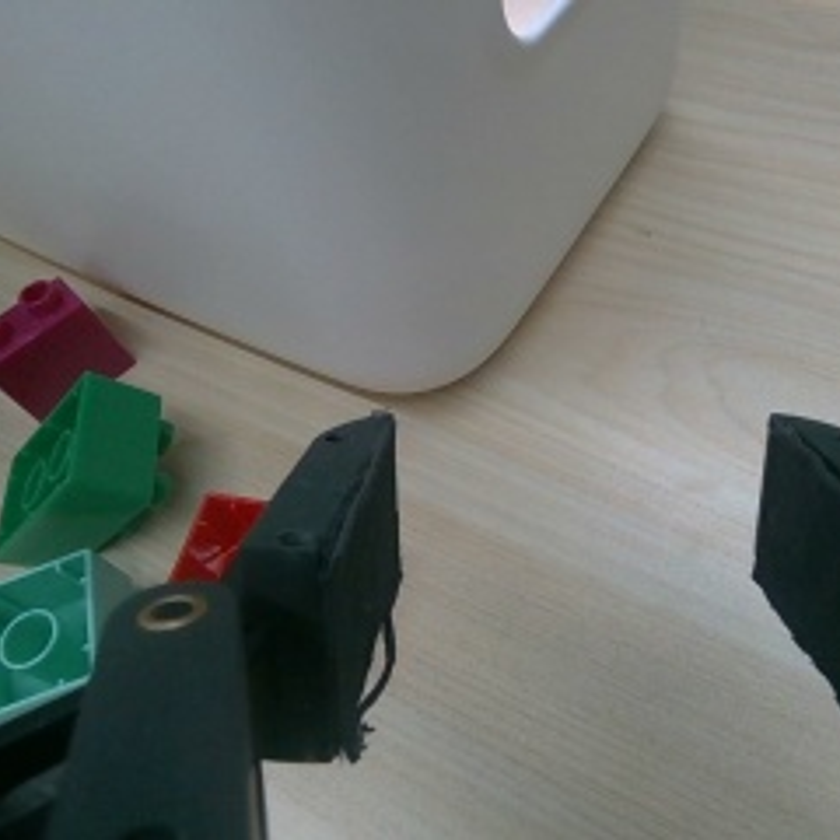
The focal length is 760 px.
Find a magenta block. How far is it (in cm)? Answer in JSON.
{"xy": [36, 344], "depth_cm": 20.6}
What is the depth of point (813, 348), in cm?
20.9
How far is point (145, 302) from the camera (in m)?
0.246
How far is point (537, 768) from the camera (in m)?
0.159
